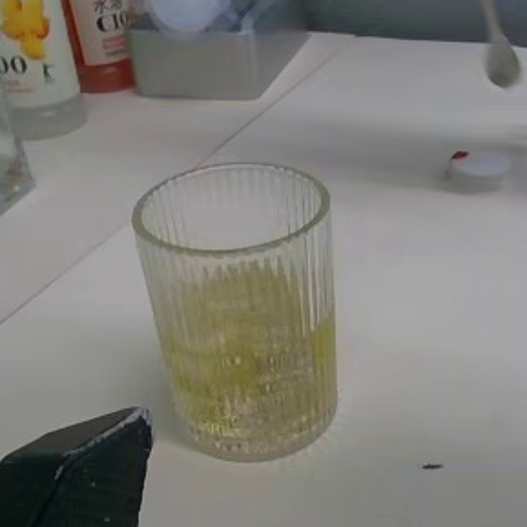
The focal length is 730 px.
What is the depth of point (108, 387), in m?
0.314
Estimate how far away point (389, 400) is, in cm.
29.9
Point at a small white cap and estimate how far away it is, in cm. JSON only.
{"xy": [476, 172], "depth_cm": 43.6}
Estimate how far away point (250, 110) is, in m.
0.551
